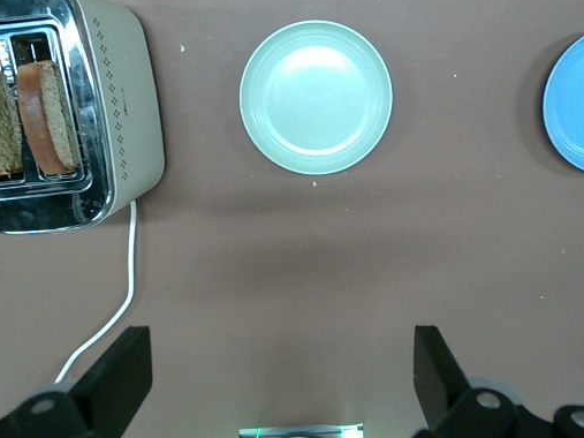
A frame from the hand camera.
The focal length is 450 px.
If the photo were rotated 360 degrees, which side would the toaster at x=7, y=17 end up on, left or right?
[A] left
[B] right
A

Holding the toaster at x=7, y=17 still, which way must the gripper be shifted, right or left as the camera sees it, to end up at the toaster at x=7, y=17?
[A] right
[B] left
B

